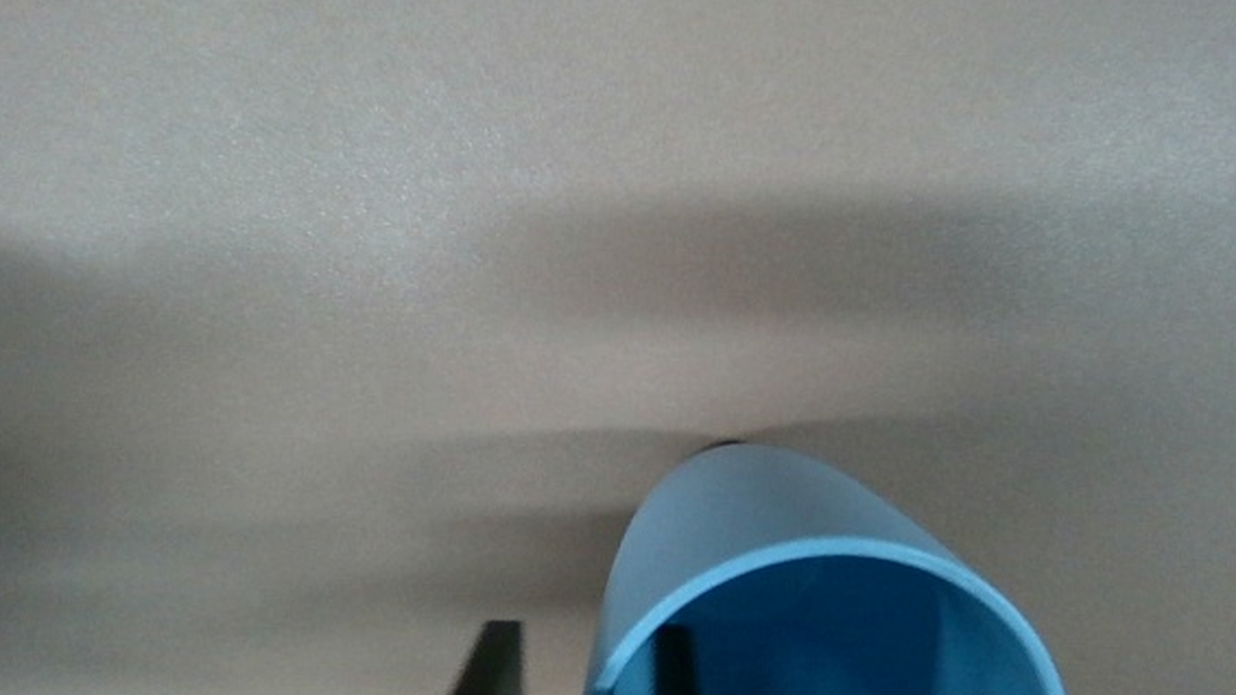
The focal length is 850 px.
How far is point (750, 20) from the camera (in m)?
0.209
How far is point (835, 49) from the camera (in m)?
0.210
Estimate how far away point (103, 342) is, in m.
0.222
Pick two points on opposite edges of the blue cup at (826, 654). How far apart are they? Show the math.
True size: about 6.8 cm
Endpoints: (588, 682), (1033, 631)
Apparent size = sqrt((1033 - 588)^2 + (682 - 631)^2) = 448 px
